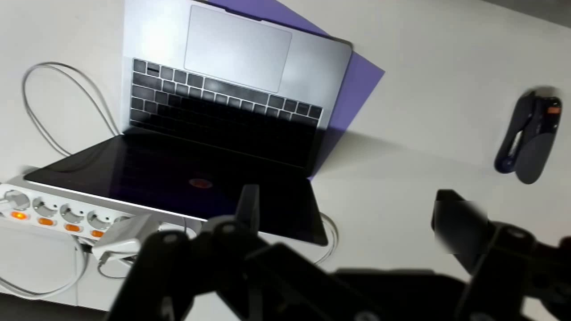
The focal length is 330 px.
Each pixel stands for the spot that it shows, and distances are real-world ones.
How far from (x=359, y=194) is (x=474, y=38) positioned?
284mm

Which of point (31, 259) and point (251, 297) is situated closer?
point (251, 297)

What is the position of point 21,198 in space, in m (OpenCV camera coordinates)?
(-0.416, 0.058, 0.513)

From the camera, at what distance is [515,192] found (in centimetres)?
55.5

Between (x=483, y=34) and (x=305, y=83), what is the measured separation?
9.86 inches

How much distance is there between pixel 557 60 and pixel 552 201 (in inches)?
9.62

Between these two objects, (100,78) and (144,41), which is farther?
(100,78)

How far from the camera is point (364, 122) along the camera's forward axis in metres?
0.50

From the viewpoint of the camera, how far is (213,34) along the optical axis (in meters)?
0.44

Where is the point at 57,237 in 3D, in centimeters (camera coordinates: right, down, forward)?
(-42.5, 14.0, 60.5)

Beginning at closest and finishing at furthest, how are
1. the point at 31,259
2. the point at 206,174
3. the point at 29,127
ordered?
the point at 206,174, the point at 29,127, the point at 31,259

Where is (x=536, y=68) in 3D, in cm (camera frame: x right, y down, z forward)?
(35.5, -13.3, 46.6)

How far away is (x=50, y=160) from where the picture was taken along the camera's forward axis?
21.05 inches

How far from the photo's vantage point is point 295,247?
24.04 inches

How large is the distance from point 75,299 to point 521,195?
34.57 inches

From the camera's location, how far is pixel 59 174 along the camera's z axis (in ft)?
1.09

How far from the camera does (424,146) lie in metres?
0.52

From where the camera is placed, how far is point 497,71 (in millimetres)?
468

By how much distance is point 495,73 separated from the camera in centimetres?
46.9

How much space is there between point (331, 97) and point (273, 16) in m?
0.14

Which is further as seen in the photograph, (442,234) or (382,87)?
(382,87)

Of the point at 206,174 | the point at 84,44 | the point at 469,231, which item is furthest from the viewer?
the point at 84,44
